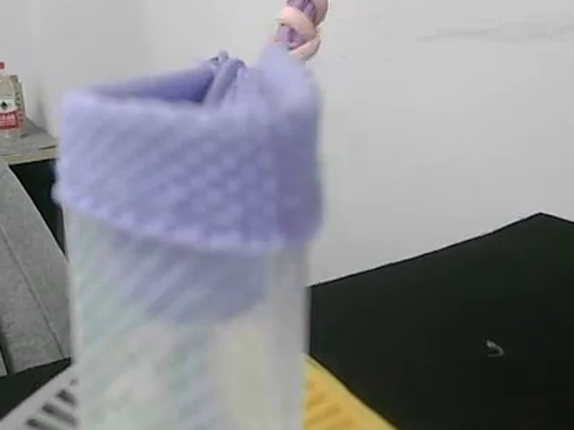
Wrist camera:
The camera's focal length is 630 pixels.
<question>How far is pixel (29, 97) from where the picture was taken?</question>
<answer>Its depth is about 164.5 cm.</answer>
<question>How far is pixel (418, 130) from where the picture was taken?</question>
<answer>Its depth is about 94.5 cm.</answer>
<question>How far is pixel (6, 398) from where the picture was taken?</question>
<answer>Its depth is about 43.5 cm.</answer>
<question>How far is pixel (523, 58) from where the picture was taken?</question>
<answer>Its depth is about 77.9 cm.</answer>
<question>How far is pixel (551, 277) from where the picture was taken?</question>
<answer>Its depth is about 63.7 cm.</answer>
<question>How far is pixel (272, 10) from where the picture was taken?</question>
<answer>Its depth is about 120.4 cm.</answer>
